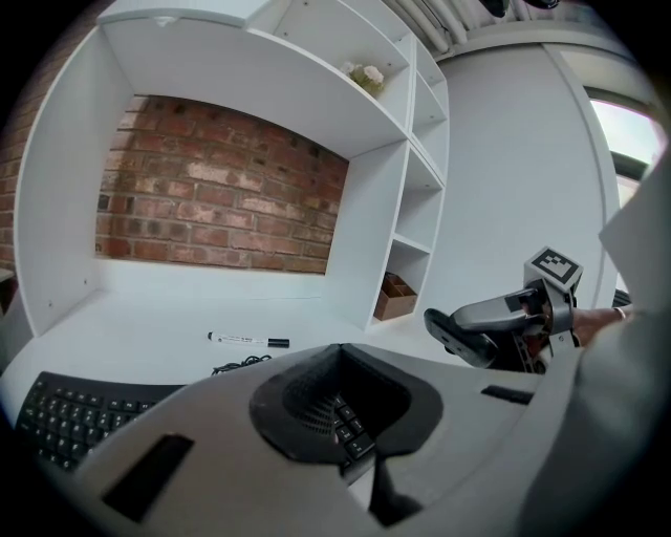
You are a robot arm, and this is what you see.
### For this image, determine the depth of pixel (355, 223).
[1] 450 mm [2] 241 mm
1

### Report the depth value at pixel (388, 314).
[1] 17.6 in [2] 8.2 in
1

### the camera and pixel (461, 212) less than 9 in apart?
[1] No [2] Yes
1

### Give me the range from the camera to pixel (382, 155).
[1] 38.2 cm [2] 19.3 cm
1

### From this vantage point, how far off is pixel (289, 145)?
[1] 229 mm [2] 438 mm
2

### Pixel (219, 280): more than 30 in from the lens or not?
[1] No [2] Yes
1

